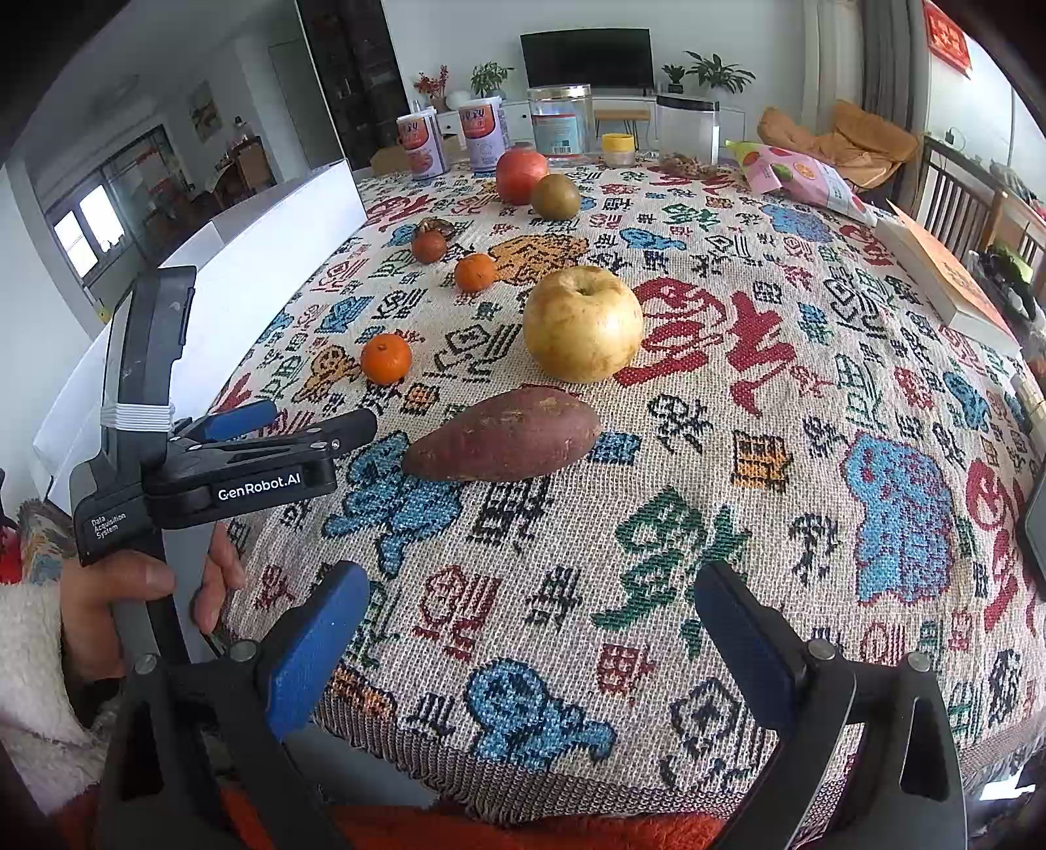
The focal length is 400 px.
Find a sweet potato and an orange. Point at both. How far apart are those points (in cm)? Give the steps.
Sweet potato: at (524, 432), depth ~ 16.4 cm
Orange: at (386, 355), depth ~ 22.9 cm
Gap across the image ~ 9.8 cm
Depth gap = 22.9 - 16.4 = 6.5 cm
Straight-line distance = sqrt(gap across the image**2 + depth gap**2) = sqrt(9.8**2 + 6.5**2) = 11.8 cm
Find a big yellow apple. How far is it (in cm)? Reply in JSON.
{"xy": [582, 320], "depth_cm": 18.2}
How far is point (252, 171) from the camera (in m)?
2.621
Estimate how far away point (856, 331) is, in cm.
21.9
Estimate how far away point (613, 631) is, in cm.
14.4
